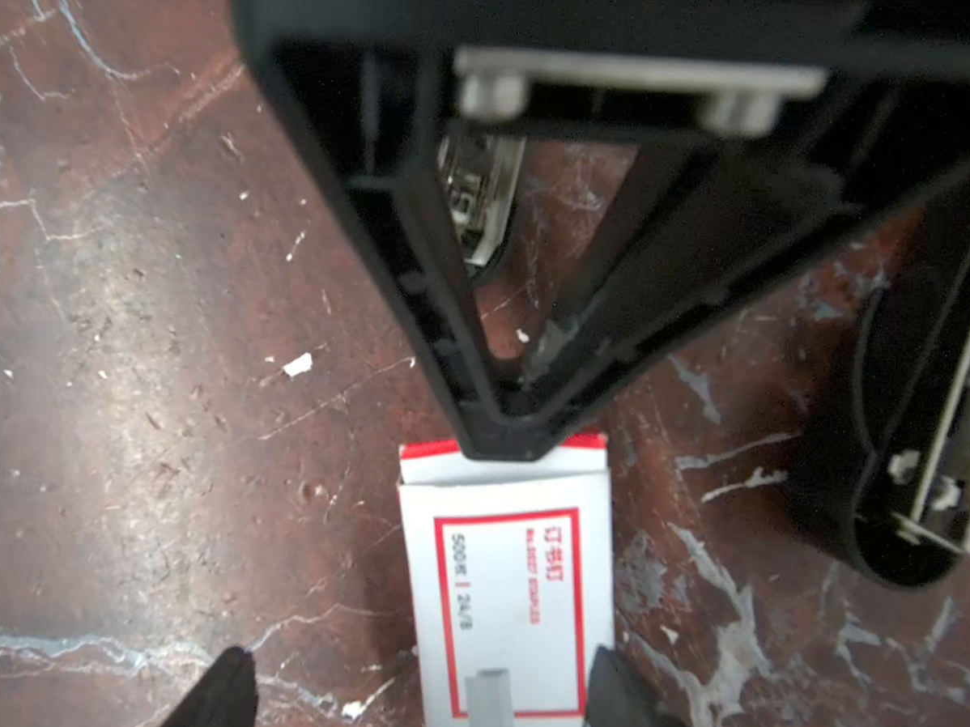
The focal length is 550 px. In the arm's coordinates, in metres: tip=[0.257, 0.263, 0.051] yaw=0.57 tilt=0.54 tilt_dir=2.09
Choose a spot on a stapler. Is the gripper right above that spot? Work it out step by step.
Stapler: pixel (955, 410)
Where the gripper would land: (406, 635)
Gap right in the image ≈ 0.118 m
Gap up in the image ≈ 0.042 m
Image right, in the arm's axes = (cos(yaw), sin(yaw)) = (cos(0.57), sin(0.57)) = (0.842, 0.540)
Image up, in the arm's axes = (-sin(yaw), cos(yaw)) = (-0.540, 0.842)
Move = gap right * image right + gap up * image up = 0.118 * (0.842, 0.540) + 0.042 * (-0.540, 0.842) = (0.077, 0.099) m
Goal = tip + move = (0.257, 0.263) + (0.077, 0.099) = (0.334, 0.362) m
Length of the move = sqrt(0.077^2 + 0.099^2) = 0.125 m
Lined up (within 0.02 m)? 0.125 >= 0.02, so no
